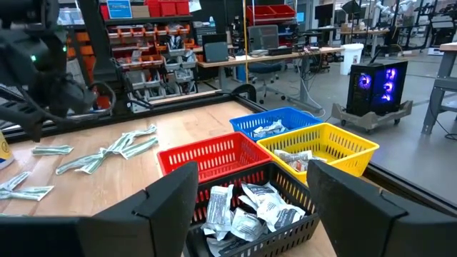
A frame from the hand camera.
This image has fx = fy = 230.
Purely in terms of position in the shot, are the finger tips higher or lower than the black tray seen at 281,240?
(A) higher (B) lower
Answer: A
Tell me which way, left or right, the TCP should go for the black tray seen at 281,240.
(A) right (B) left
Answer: A
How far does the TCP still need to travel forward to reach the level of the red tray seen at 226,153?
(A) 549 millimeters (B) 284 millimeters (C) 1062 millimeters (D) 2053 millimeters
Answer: B
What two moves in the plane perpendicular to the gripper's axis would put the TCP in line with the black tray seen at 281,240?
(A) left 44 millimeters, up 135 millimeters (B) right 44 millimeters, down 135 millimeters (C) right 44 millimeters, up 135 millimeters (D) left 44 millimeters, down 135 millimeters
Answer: B
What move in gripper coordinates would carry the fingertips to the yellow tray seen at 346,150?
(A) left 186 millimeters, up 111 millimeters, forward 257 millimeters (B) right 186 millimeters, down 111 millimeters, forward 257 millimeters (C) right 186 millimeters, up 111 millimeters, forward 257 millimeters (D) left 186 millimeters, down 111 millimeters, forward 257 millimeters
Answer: B
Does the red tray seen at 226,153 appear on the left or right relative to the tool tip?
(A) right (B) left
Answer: B
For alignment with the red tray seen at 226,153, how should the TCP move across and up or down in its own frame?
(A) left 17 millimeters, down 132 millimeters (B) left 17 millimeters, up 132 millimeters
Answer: A
